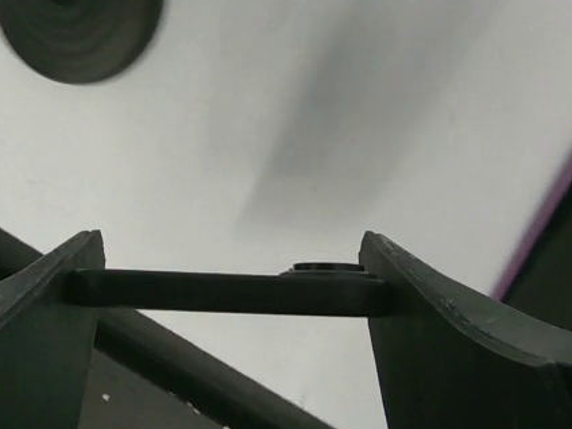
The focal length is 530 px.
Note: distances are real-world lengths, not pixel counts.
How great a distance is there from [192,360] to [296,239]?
0.377ft

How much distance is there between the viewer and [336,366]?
1.157 ft

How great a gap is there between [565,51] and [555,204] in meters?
0.082

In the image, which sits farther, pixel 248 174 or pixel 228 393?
pixel 228 393

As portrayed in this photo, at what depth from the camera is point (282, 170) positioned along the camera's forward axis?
32.4 cm

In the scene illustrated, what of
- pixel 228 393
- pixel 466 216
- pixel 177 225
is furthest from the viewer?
pixel 228 393

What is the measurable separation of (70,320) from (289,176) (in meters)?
0.221

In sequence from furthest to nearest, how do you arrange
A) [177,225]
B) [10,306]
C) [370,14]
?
[177,225], [370,14], [10,306]

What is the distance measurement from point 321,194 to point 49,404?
239mm

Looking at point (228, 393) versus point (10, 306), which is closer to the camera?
point (10, 306)

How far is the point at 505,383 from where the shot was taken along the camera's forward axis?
73mm

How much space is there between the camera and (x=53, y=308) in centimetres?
10.2

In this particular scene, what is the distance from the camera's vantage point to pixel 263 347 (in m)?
0.356

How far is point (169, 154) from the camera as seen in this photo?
0.329 m

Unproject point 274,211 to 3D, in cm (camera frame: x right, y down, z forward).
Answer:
(-0.8, -0.2, 33.1)

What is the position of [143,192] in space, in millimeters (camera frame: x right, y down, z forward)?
(-93, -15, 338)

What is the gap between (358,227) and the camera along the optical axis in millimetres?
327

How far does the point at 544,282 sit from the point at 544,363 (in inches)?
10.91

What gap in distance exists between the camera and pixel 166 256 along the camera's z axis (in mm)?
348

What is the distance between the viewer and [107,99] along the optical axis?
32.4 centimetres

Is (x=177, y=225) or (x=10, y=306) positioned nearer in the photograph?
(x=10, y=306)

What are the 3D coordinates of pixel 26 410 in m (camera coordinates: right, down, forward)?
(-0.046, 0.034, 0.090)

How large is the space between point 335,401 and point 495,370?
0.991 ft
